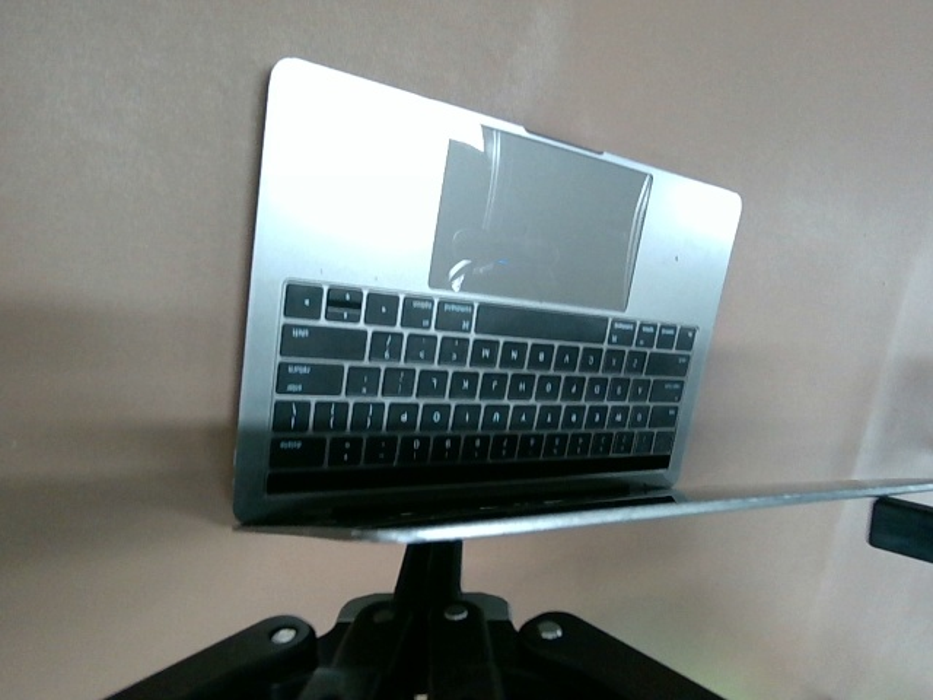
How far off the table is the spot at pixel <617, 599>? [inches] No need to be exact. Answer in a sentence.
It's 0 in up.
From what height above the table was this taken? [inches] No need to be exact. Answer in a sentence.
It's 11 in up.
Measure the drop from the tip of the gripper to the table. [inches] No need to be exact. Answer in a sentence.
I'd estimate 6 in.
